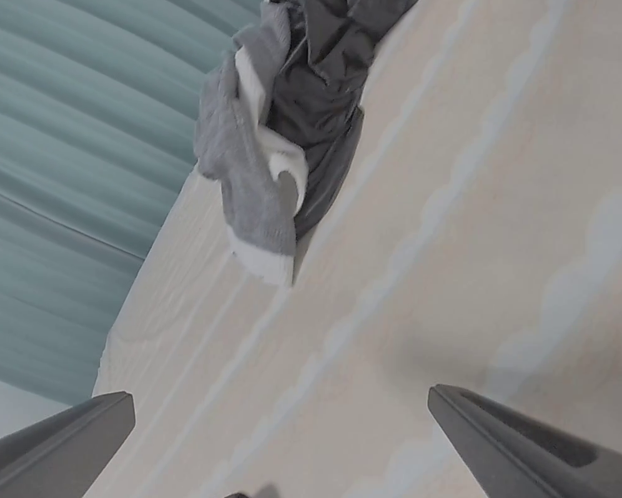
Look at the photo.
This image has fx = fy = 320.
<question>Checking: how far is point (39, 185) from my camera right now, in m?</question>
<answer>1.249 m, roughly.</answer>
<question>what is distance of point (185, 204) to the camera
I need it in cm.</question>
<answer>The camera is 89.8 cm from point (185, 204).</answer>
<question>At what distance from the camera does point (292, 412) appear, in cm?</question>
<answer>It's 18.2 cm away.</answer>
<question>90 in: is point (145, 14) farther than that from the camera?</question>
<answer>Nope</answer>
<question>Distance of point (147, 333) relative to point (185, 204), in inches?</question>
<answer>It's about 16.9 in.</answer>
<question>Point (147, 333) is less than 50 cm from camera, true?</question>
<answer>Nope</answer>
